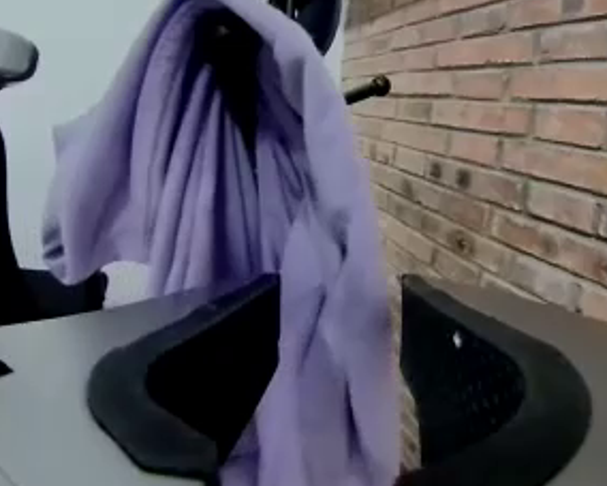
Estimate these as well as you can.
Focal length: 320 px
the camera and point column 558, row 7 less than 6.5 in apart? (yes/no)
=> no
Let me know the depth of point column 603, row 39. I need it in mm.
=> 249 mm
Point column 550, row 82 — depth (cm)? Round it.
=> 34 cm
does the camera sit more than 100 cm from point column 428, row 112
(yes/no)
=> no
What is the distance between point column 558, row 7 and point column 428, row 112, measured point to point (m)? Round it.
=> 0.33 m
